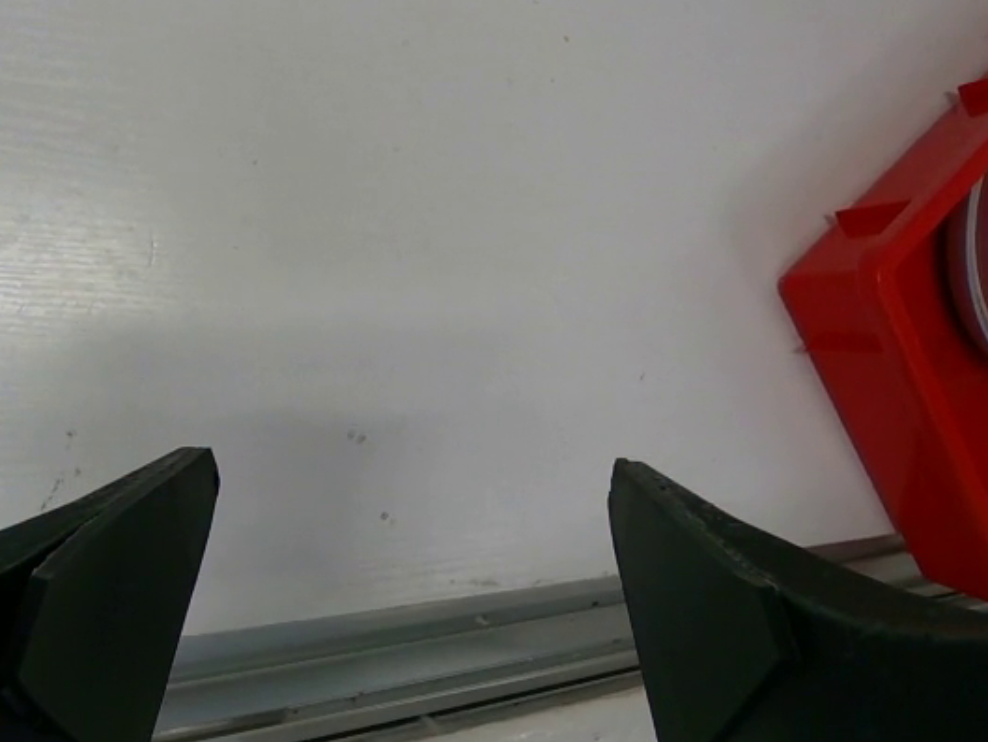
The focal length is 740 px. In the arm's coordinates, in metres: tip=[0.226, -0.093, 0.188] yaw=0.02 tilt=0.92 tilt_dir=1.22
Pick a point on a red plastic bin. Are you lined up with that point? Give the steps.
Red plastic bin: at (936, 419)
Where the gripper would land if it went straight down: (242, 408)
Offset right in the image ≈ 0.349 m
Offset up in the image ≈ -0.009 m
Image right, in the arm's axes = (cos(yaw), sin(yaw)) = (cos(0.02), sin(0.02)) = (1.000, 0.020)
Image up, in the arm's axes = (-sin(yaw), cos(yaw)) = (-0.020, 1.000)
Move = offset right × image right + offset up × image up = 0.349 × (1.000, 0.020) + (-0.009) × (-0.020, 1.000) = (0.349, -0.002) m
Goal = tip + move = (0.226, -0.093) + (0.349, -0.002) = (0.575, -0.095) m
Length of the move = √(0.349² + (-0.002)²) = 0.349 m
Lined up (within 0.02 m)? 0.349 ≥ 0.02, so no
